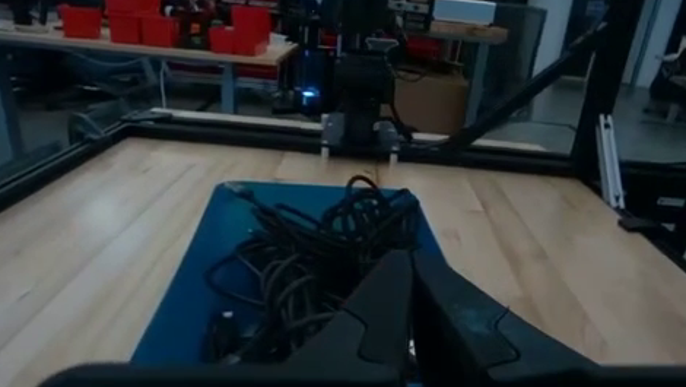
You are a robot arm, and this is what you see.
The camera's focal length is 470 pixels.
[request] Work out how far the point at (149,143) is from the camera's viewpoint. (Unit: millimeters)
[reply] 747
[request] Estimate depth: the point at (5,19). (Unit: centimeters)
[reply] 259.7
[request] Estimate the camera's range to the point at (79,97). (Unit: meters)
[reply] 3.902
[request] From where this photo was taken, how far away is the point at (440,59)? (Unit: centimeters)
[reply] 243.2
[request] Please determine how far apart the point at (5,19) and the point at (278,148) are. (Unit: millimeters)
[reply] 2616
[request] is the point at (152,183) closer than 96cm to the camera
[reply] Yes.
